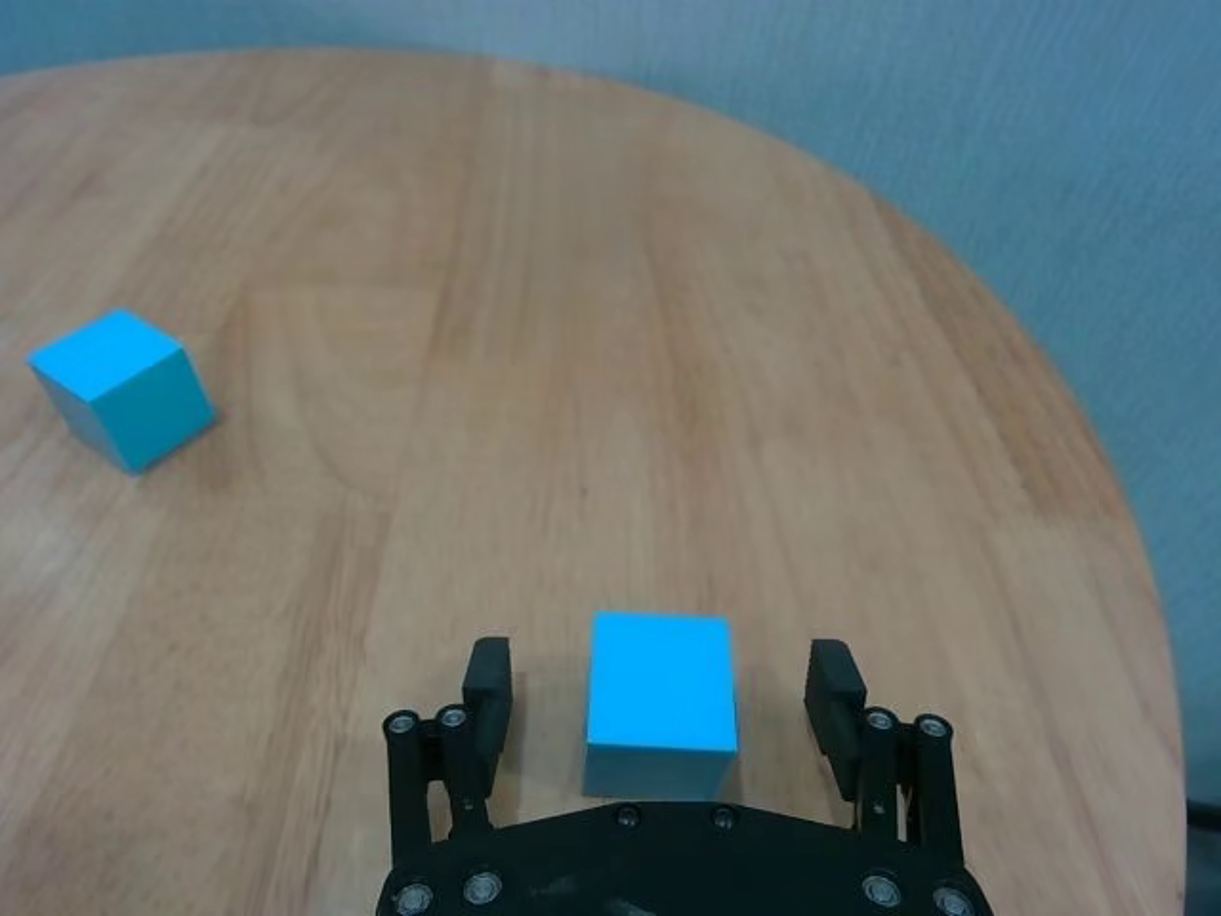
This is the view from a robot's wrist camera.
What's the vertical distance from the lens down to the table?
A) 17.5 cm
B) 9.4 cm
A)
